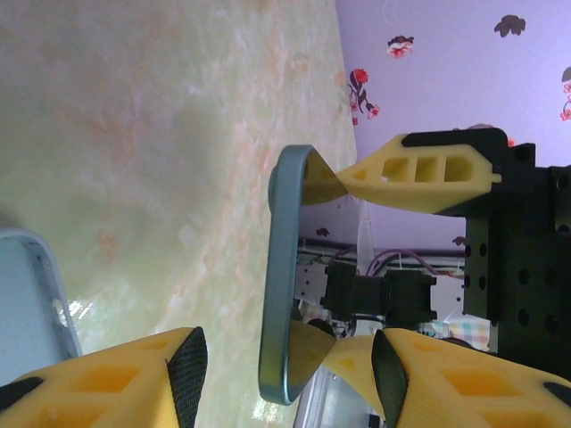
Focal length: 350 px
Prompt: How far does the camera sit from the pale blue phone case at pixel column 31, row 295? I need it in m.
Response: 0.122 meters.

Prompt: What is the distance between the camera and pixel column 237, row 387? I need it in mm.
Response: 262 millimeters.

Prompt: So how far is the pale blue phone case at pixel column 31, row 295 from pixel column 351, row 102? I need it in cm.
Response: 66.0 centimeters.

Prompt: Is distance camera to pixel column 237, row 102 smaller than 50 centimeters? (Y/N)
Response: Y.

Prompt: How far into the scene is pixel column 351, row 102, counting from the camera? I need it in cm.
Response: 69.2 centimeters.

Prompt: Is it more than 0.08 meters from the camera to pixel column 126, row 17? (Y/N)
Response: Y.

